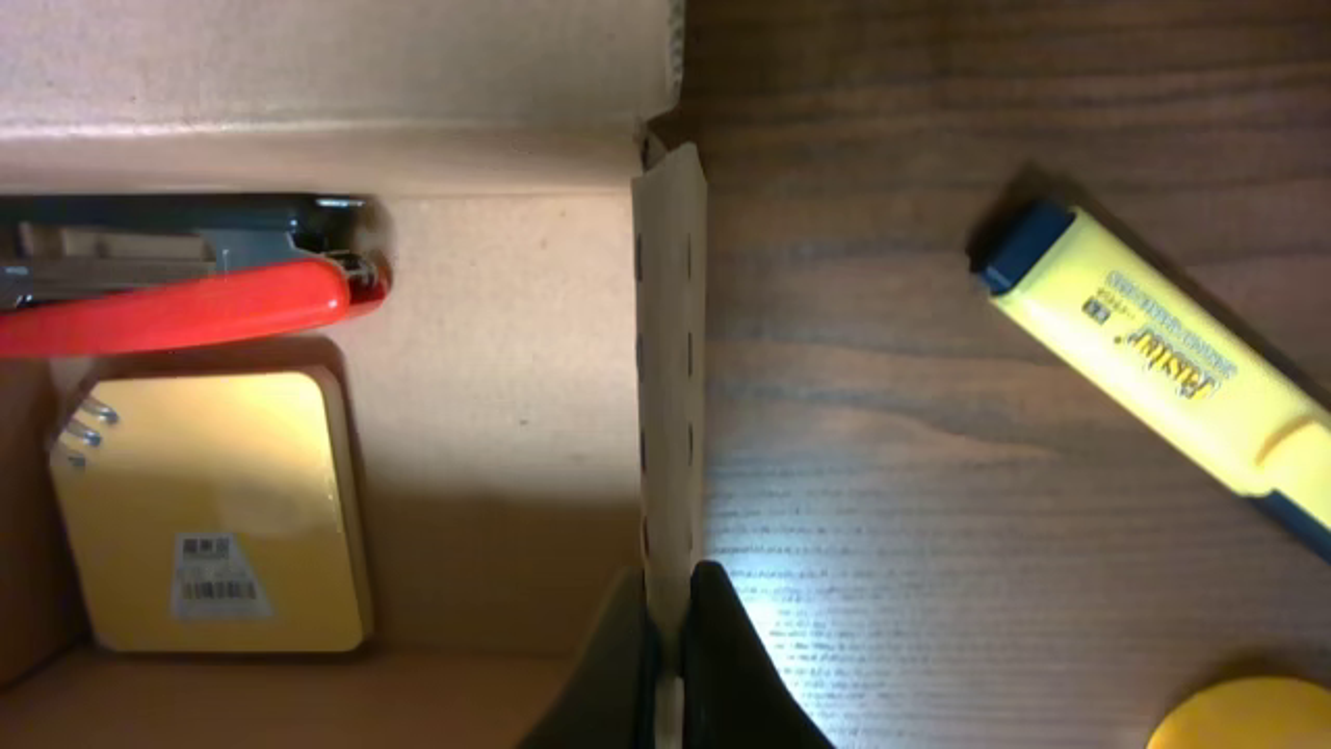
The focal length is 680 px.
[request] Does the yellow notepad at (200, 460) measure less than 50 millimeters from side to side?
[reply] No.
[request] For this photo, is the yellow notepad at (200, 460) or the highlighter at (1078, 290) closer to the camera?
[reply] highlighter
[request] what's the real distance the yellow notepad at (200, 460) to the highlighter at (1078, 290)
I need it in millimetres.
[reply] 215
